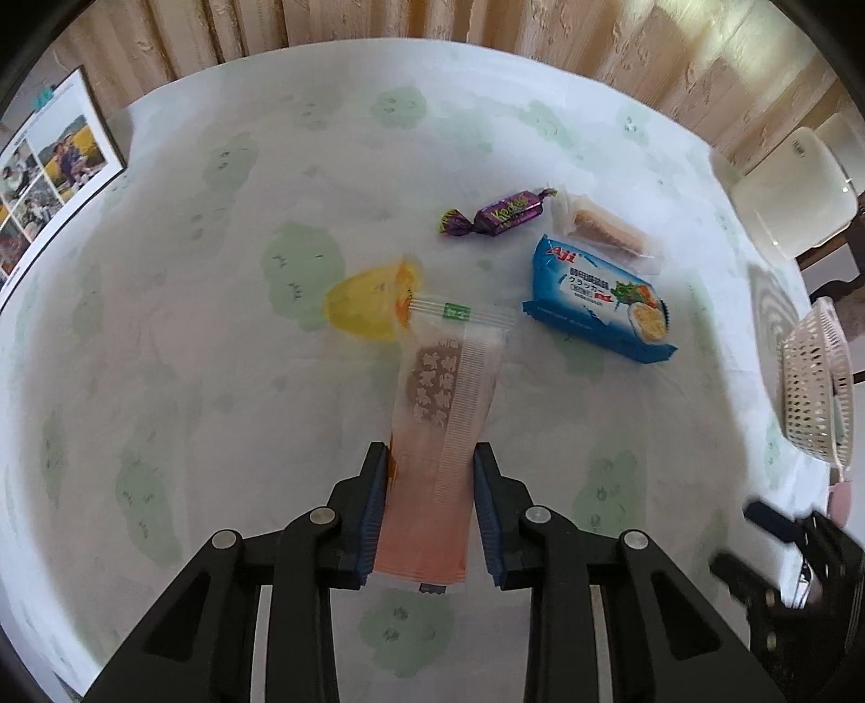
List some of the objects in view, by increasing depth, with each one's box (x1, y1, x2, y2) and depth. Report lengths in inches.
yellow plastic packet: [324, 257, 422, 341], 5.4 in
blue cracker packet: [523, 235, 676, 363], 5.9 in
purple wrapped candy: [440, 189, 556, 236], 6.8 in

